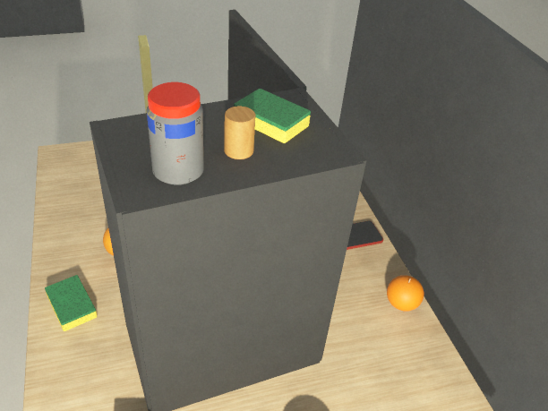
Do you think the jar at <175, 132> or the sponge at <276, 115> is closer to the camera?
From the camera's viewpoint, the closer of the jar at <175, 132> and the sponge at <276, 115> is the jar.

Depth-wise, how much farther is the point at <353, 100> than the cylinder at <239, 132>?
How much farther the point at <353, 100> is than the cylinder at <239, 132> from the camera: 37 inches.

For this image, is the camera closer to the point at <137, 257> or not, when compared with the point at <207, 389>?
yes

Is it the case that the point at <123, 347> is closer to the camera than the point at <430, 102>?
yes

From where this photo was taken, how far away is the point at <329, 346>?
The camera sees the point at <329, 346> at a depth of 43 inches.

